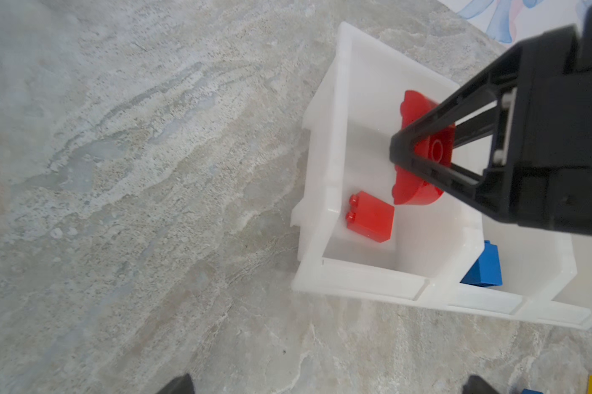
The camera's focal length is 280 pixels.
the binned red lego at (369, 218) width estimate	4.2 cm.
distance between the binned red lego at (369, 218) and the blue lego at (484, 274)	12.5 cm.
